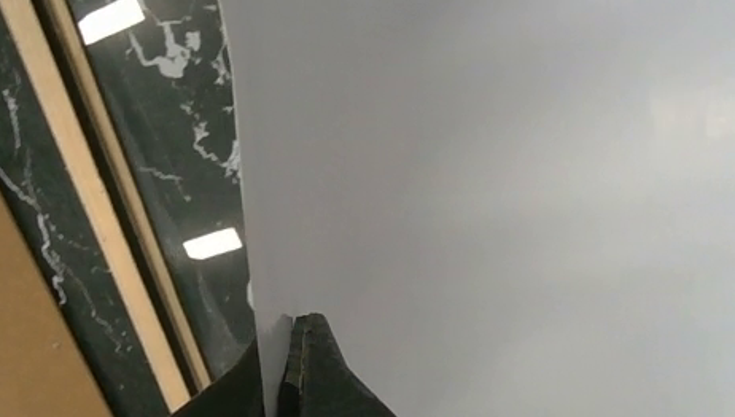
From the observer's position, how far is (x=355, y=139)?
10.32 inches

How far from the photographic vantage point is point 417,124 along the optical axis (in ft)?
0.836

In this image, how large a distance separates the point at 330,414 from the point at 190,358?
0.271 m

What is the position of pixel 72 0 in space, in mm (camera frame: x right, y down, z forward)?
(-121, -85, 279)

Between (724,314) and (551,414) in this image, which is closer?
(724,314)

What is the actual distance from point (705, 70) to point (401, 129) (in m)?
0.101

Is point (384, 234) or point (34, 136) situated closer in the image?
point (384, 234)

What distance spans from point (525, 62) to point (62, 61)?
18.4cm

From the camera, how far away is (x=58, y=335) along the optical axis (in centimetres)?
35.7

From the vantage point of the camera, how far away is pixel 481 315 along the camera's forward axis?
0.276m

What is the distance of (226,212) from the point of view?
0.986ft

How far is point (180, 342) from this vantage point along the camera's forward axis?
337 mm

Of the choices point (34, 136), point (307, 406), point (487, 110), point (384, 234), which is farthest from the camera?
point (34, 136)

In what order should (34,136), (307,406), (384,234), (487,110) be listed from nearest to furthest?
(307,406), (487,110), (384,234), (34,136)

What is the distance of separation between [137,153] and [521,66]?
0.167 m

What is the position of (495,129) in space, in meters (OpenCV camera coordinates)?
(0.045, -0.027, 0.249)

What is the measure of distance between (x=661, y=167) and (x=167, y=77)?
0.191 meters

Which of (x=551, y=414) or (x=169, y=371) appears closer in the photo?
(x=551, y=414)

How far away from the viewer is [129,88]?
0.948ft

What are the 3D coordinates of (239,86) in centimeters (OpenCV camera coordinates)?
(-5.0, -4.7, 26.8)

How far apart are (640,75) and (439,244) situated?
0.299 ft

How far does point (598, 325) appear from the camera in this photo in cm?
26.8

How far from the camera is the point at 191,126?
0.289 m
